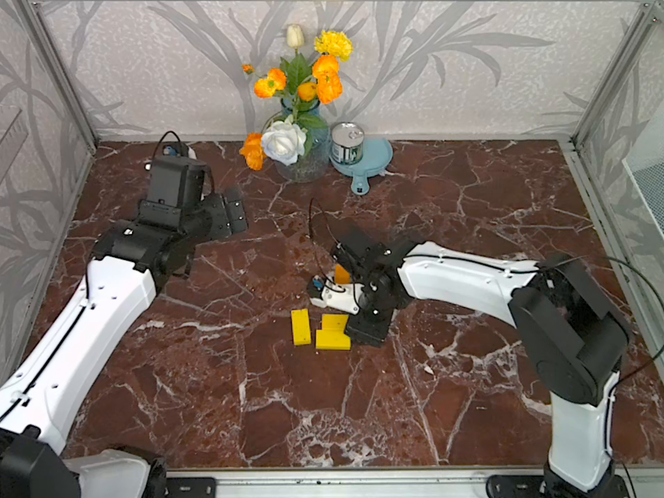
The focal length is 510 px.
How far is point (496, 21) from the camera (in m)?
1.04
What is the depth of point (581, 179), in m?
1.20
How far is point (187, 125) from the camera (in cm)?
124.4
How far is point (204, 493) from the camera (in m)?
0.76
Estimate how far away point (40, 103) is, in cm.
106.8
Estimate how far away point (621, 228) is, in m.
1.12
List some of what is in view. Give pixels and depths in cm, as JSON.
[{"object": "small yellow wooden block", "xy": [300, 318], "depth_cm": 93.3}, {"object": "silver metal can", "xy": [347, 135], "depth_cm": 116.3}, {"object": "artificial flower bouquet", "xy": [312, 75], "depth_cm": 78.6}, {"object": "blue glass vase", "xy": [299, 113], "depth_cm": 100.9}]
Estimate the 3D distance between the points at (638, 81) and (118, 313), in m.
1.09
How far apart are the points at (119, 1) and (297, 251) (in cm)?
60.2
